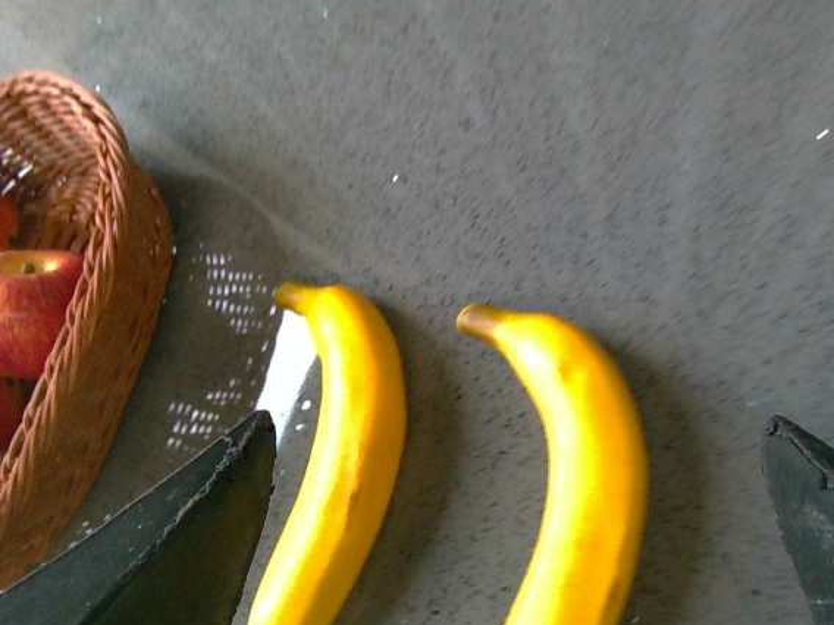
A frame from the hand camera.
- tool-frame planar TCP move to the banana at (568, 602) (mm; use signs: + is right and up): [+28, -130]
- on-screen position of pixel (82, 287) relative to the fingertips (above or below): above
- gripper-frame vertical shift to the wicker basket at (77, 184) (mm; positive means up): -56
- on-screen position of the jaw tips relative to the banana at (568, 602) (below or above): above
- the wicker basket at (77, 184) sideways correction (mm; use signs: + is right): -271
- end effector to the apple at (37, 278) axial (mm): 172
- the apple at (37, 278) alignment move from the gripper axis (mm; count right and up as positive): [-219, -62]
